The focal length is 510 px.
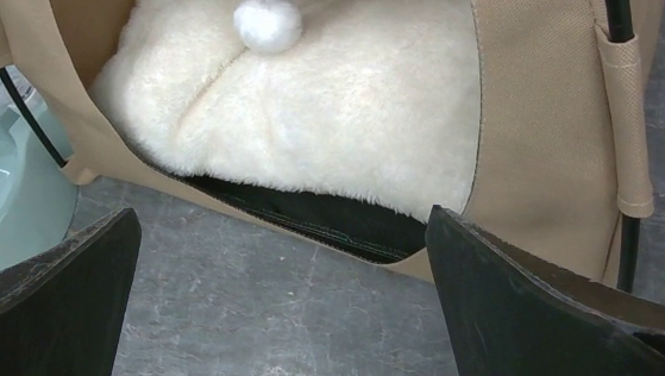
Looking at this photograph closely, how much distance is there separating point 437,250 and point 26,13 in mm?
269

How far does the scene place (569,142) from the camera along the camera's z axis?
19.7 centimetres

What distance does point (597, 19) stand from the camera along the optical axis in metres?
0.17

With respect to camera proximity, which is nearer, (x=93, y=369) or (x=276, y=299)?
(x=93, y=369)

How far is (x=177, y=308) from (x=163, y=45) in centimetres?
18.5

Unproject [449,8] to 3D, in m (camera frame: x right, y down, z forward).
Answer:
(0.060, -0.094, 0.269)

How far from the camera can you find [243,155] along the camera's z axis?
326mm

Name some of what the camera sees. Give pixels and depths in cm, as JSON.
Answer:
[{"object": "white pom-pom", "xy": [268, 25], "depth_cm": 28.4}]

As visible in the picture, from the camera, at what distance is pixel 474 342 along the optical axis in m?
0.12

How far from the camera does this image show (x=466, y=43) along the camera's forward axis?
0.26 metres

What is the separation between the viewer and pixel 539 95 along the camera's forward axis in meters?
0.19

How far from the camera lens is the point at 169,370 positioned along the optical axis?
349mm

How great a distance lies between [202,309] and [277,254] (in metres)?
0.07

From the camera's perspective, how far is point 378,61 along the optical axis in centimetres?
27.4

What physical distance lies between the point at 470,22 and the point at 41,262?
0.23m

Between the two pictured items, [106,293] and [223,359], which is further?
[223,359]

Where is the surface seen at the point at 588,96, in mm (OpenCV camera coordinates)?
(88, -32, 183)
